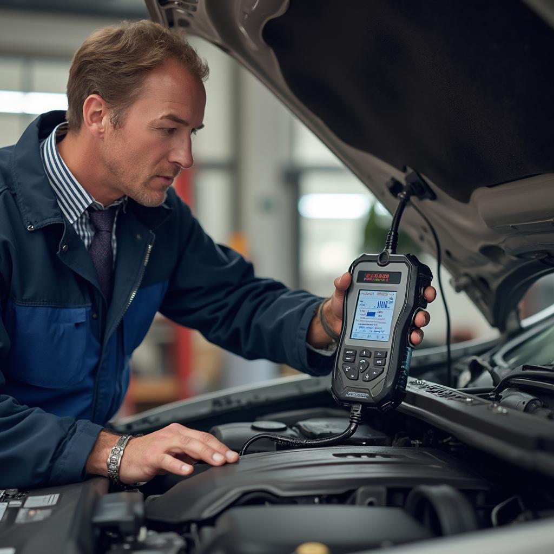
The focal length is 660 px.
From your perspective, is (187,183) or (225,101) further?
(225,101)

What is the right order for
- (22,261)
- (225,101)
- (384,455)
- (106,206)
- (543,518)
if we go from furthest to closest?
1. (225,101)
2. (106,206)
3. (22,261)
4. (384,455)
5. (543,518)

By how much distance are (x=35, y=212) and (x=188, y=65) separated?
47 cm

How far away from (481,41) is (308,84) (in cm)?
54

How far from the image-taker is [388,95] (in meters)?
1.24

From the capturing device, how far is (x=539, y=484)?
2.85 ft

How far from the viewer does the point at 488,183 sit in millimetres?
1233

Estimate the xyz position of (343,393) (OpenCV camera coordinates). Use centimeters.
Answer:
(12, 21, 120)

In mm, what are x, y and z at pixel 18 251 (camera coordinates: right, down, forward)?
(-513, -51, 1315)

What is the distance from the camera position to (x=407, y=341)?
120 cm

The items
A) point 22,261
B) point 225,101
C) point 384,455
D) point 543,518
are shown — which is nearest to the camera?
point 543,518

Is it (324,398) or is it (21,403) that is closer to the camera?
(21,403)

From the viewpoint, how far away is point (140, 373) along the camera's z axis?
17.9ft

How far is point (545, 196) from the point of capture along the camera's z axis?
1105mm

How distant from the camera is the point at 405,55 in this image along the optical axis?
110 cm

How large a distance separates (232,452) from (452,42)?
2.34ft

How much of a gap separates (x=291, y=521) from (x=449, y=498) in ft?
0.67

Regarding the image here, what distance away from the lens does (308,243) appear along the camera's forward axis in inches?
250

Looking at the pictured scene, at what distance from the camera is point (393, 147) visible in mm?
1390

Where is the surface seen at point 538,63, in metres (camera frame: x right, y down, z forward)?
(0.35, -0.28, 0.88)

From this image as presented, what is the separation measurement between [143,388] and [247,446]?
4.30m

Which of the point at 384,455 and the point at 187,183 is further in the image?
the point at 187,183

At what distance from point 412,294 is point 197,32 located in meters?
0.75
